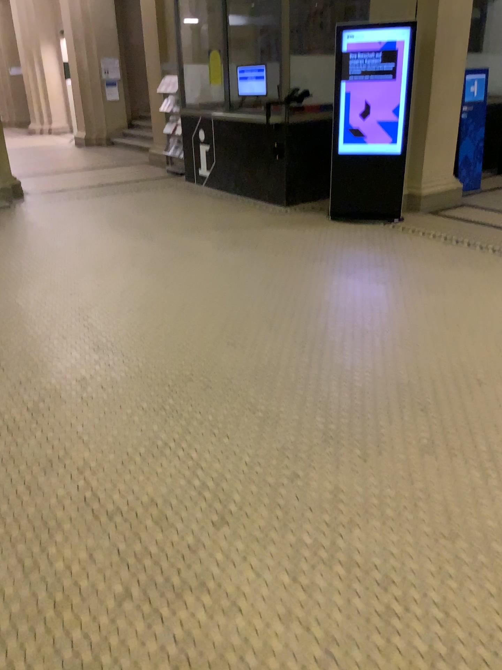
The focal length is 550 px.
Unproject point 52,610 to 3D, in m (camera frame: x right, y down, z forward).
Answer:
(-0.58, 0.83, 1.64)

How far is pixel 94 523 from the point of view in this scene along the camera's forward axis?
6.39 ft

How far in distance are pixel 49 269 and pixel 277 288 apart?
1928 millimetres

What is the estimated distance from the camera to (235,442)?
236 centimetres

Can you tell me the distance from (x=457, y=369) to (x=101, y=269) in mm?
2900

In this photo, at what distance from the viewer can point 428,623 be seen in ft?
5.13

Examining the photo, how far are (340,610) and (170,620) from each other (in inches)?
19.3

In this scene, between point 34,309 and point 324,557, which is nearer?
point 324,557

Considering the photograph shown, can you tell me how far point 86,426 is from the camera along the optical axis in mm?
2492

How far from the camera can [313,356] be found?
3057 mm

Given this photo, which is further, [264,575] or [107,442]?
[107,442]

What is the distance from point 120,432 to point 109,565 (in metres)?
0.75

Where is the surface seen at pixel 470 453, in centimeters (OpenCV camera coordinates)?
(90, 51, 226)

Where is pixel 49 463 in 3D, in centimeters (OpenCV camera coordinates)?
(-82, 55, 227)

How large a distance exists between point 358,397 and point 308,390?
0.24 metres

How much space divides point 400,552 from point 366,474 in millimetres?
392

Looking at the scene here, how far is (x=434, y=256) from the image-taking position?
4629 millimetres

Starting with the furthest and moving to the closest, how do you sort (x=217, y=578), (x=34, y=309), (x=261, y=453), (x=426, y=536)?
(x=34, y=309) → (x=261, y=453) → (x=426, y=536) → (x=217, y=578)

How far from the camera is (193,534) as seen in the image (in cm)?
189

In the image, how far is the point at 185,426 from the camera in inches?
97.6

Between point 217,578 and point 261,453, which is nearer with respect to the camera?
point 217,578

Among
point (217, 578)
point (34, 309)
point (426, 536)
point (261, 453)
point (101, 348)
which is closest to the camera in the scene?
point (217, 578)

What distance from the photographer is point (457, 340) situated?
10.4ft
